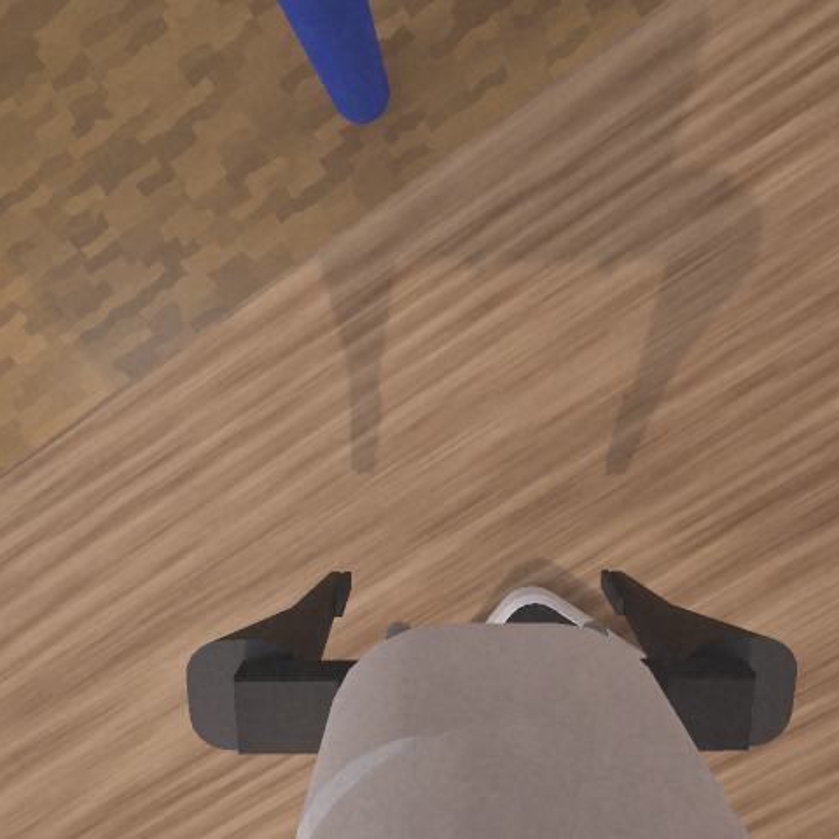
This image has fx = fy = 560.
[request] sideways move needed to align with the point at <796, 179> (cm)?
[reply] 8.7 right
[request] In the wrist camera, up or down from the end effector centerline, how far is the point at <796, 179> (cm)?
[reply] 10.7 up
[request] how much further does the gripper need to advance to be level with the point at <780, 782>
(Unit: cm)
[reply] 2.2
